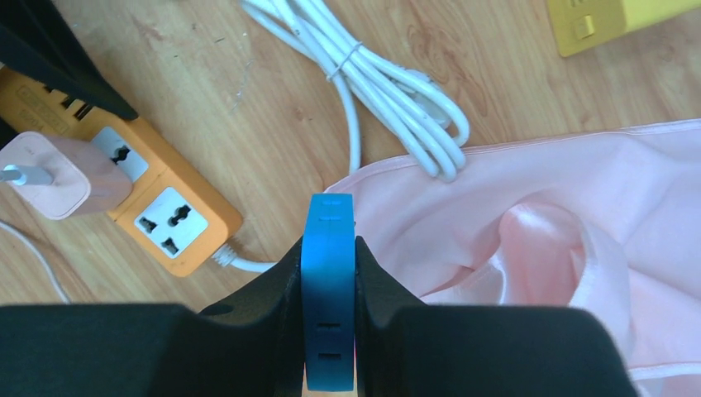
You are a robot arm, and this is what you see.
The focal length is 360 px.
Input: what depth is the spot at pixel [54, 26] at
Give it in cm. Leave out the unit.
Output: 20
Input: Depth reading at the blue plug near [328, 274]? Give it in cm. Leave out the unit.
Output: 10
Input: depth of the pink cloth near [538, 232]
Give it in cm. Leave out the unit.
Output: 25
Input: Is the gap between the camera and the spot at pixel [518, 272] smaller than 50 cm?
Output: yep
Input: How far is the spot at pixel [332, 145] from me, looking through this camera? Give it in cm. Leave out the unit.
Output: 25
Input: distance camera the spot at pixel [539, 124]
Give it in cm. Leave out the unit.
Output: 26
Input: From the camera, how far is the spot at pixel [150, 18]? Give it in cm. Leave out the unit.
Output: 23
